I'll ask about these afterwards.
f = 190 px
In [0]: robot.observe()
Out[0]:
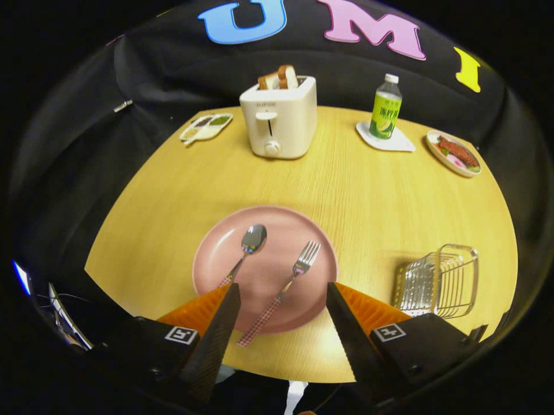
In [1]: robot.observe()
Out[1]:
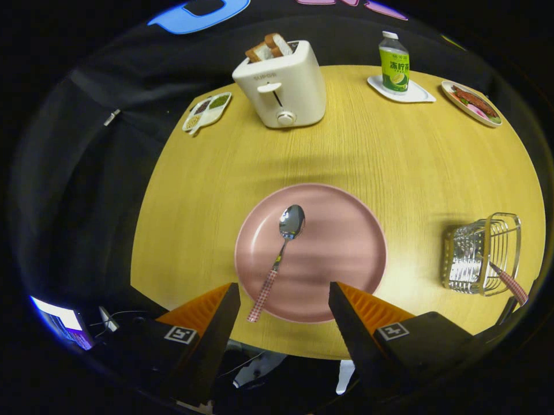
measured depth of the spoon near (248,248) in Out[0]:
26.6 cm
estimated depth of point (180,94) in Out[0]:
61.4 cm
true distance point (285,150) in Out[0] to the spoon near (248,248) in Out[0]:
23.0 cm
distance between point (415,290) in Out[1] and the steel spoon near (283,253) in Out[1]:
19.7 cm
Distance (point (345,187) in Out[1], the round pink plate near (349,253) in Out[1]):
11.0 cm
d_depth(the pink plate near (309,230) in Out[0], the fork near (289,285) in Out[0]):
3.9 cm
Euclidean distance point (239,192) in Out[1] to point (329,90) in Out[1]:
35.5 cm
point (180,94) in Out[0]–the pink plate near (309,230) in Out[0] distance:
86.3 cm
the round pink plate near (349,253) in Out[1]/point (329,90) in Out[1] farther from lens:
point (329,90) in Out[1]
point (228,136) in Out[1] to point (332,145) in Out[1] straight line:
24.0 cm
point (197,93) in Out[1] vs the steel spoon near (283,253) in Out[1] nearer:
the steel spoon near (283,253) in Out[1]
